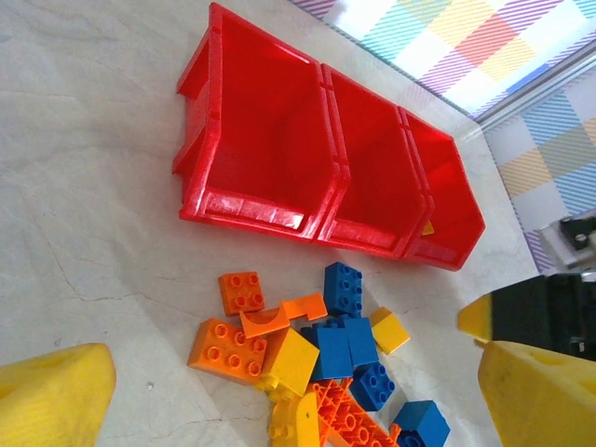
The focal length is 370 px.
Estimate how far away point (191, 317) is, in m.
0.266
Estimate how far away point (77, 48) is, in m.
0.300
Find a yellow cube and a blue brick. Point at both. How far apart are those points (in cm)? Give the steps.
Yellow cube: pixel (389, 334), depth ≈ 35.5 cm
Blue brick: pixel (342, 293), depth ≈ 34.0 cm
Offset across the image ≈ 6.5 cm
Depth offset = 35.5 - 34.0 = 1.5 cm
Distance = sqrt(offset across the image^2 + depth offset^2) = sqrt(6.5^2 + 1.5^2) = 6.7 cm
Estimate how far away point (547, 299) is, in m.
0.245
